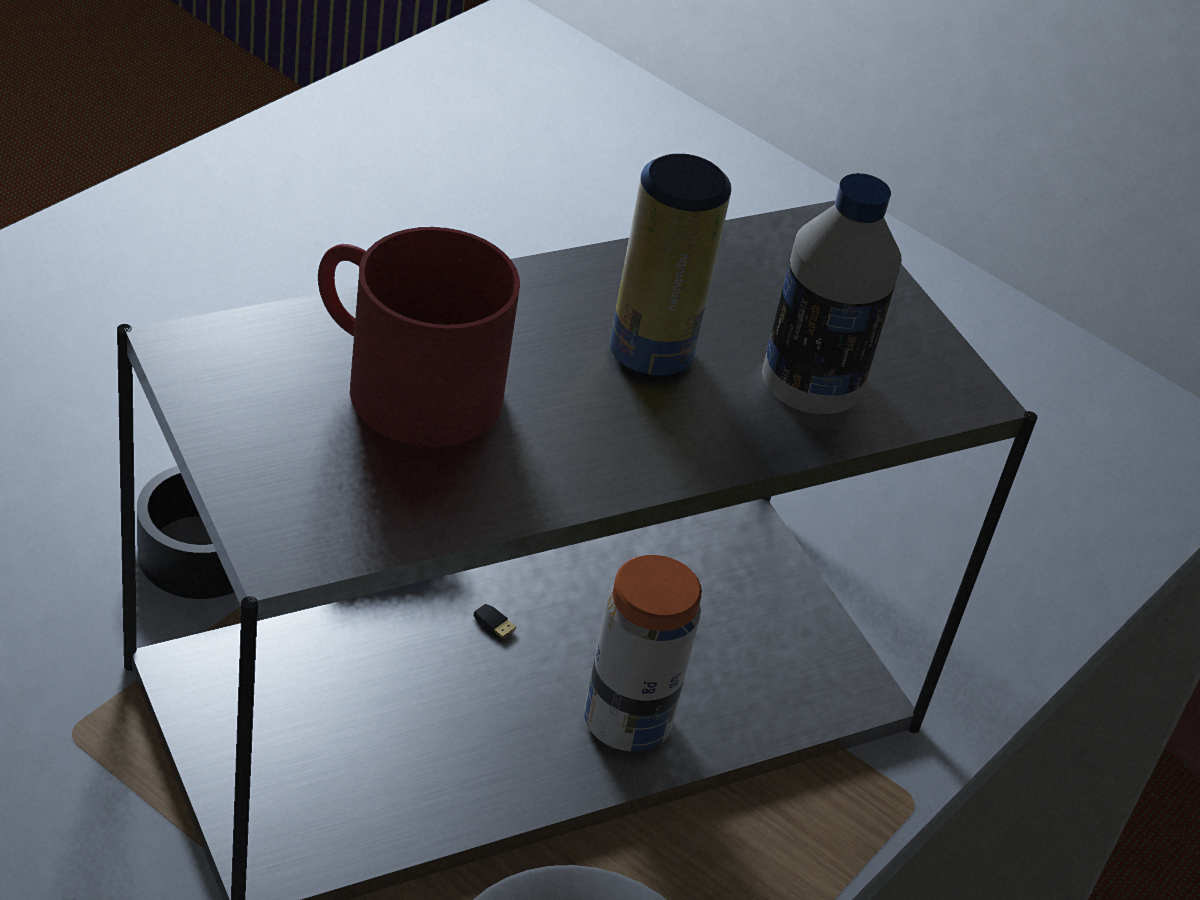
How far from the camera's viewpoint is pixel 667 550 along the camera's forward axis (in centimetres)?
158.9

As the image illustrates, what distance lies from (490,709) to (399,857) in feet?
0.46

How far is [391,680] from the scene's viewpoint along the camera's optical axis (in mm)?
1459

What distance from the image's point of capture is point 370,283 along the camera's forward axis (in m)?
1.21

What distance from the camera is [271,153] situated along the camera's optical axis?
1.91 metres

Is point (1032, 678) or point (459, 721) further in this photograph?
point (1032, 678)

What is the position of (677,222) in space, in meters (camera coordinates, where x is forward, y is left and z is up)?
(1.203, -0.044, 0.130)

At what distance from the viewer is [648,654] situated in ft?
4.49

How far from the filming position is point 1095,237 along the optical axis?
1835 mm

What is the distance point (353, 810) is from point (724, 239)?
1.466 ft

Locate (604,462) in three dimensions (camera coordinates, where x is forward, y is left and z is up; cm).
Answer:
(122.5, -0.3, -0.7)

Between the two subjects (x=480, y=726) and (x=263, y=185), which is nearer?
(x=480, y=726)

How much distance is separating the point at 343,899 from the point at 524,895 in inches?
4.52

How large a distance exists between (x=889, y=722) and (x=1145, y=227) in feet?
1.81

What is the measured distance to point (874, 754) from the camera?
1493 millimetres

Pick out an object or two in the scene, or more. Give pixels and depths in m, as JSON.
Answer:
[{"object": "mug", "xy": [422, 360], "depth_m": 1.170}, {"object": "bottle", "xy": [834, 301], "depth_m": 1.224}]

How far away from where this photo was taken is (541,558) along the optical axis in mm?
1565

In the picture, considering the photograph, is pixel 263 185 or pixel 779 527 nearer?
pixel 779 527
